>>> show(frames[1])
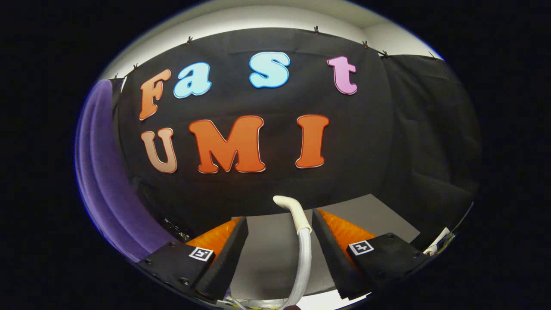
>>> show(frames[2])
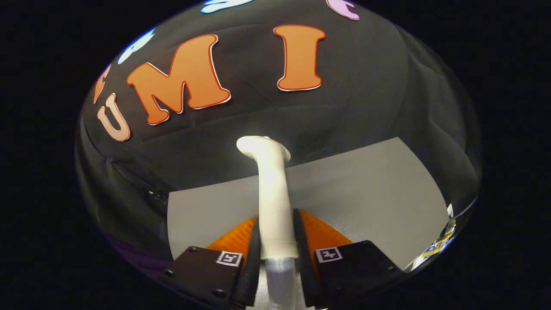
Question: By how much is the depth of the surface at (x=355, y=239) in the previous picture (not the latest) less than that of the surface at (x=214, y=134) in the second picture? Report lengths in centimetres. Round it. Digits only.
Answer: 42

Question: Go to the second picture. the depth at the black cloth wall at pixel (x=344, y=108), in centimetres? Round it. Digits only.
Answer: 54

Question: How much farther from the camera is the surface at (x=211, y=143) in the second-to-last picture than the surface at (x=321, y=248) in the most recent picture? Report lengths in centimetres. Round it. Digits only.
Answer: 55

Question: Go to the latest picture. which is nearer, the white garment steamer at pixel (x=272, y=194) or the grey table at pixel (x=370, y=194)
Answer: white garment steamer

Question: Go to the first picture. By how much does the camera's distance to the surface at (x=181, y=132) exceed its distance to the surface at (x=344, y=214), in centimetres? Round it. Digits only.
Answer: 17

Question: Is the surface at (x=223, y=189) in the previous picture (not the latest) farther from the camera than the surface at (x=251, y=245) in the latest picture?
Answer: Yes

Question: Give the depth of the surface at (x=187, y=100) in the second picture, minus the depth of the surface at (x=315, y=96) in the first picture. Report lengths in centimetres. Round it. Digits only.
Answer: -27

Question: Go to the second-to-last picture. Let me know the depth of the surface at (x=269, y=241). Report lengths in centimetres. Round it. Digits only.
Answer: 31

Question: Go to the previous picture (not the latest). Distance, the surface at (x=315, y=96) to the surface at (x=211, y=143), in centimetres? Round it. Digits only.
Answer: 58

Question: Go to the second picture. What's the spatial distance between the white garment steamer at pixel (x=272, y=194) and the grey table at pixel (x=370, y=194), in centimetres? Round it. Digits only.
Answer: 18

